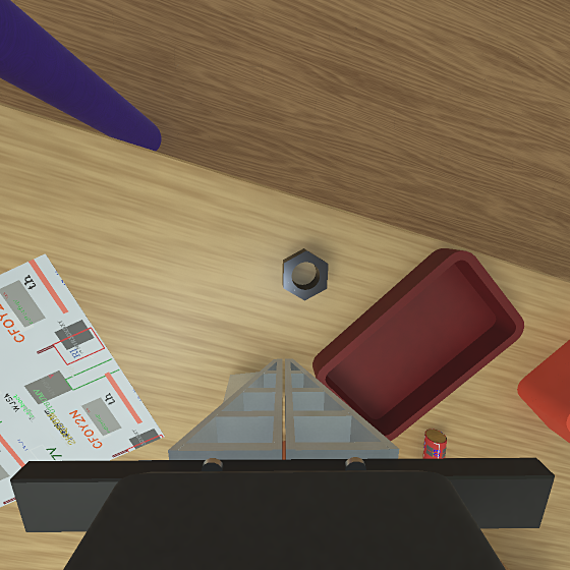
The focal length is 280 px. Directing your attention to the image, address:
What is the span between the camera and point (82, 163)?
229mm

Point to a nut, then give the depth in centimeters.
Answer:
[308,287], 24.9 centimeters

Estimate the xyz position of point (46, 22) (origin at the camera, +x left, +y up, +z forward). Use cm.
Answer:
(60.7, 66.6, 70.4)

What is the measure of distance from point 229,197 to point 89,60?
0.847 m

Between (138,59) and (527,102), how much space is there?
3.620 feet

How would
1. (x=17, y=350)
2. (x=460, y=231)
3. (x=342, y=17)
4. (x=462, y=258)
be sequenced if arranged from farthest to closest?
1. (x=460, y=231)
2. (x=342, y=17)
3. (x=17, y=350)
4. (x=462, y=258)

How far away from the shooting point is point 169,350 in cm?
27.0

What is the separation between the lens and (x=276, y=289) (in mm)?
262

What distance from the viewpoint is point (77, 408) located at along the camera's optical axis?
0.277 m

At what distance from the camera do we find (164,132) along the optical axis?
0.775 metres

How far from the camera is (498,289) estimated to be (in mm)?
247

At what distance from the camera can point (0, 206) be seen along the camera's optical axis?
233mm

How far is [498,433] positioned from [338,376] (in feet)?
0.671

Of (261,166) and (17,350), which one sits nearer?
(17,350)

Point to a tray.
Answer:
[419, 341]

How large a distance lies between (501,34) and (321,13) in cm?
50.7

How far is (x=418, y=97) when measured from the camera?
0.793 meters

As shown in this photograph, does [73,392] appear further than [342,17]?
No

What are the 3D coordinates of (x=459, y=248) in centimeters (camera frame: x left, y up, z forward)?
(-16.6, 3.4, 26.4)
